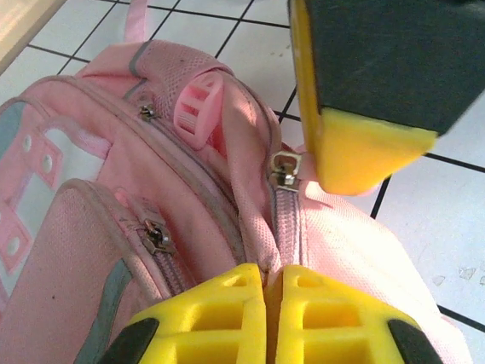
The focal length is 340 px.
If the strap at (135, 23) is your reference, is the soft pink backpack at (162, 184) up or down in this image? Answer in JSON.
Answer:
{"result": "down"}
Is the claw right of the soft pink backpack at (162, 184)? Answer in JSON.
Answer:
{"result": true}
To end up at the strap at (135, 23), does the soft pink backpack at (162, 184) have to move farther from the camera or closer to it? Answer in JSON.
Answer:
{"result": "farther"}
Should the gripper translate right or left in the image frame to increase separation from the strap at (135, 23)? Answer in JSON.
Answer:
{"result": "right"}
